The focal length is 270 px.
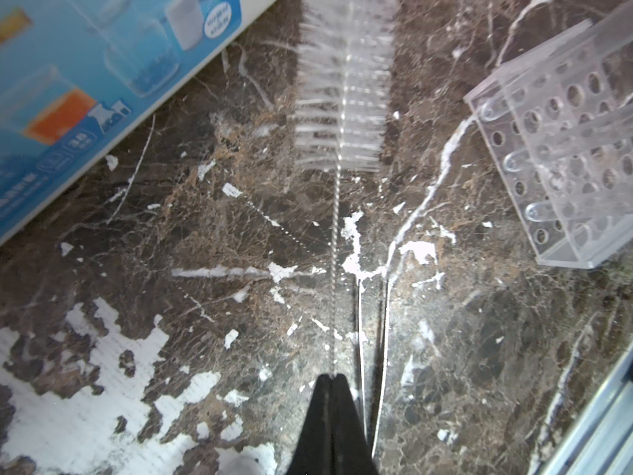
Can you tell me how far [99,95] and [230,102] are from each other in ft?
0.229

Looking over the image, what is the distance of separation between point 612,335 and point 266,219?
0.289 m

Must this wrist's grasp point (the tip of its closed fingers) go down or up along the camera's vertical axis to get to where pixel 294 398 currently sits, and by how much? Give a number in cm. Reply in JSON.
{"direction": "down", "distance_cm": 4.6}

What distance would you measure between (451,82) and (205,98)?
0.559 ft

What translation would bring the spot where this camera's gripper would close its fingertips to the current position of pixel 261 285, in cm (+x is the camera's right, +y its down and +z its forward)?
(-3.9, -2.2, 7.7)

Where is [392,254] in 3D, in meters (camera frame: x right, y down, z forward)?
(0.053, 0.011, 0.182)

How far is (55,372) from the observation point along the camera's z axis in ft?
0.517

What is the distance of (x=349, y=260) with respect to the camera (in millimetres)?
178

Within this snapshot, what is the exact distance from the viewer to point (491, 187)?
0.192 meters

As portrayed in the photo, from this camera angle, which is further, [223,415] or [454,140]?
[454,140]

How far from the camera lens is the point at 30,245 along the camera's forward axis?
0.157 metres

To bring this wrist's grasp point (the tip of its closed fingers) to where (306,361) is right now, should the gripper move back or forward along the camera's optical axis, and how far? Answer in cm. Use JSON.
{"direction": "forward", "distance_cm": 8.0}

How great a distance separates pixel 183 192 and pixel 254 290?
70 millimetres

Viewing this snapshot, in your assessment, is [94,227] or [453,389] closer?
[94,227]

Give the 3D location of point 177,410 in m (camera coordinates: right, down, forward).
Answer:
(-0.083, 0.097, 0.165)

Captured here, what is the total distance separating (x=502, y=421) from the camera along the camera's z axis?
19.1 cm

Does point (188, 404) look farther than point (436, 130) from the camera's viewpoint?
No

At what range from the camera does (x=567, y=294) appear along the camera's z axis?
199 millimetres

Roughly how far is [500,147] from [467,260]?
81mm

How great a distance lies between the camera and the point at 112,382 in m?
0.161

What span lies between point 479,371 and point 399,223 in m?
0.118

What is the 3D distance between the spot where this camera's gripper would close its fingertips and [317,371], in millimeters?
87

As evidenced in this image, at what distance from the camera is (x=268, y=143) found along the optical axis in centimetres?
17.3

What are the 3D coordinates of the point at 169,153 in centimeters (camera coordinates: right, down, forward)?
(-8.8, -4.7, 16.6)

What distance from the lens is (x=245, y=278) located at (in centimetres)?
17.0
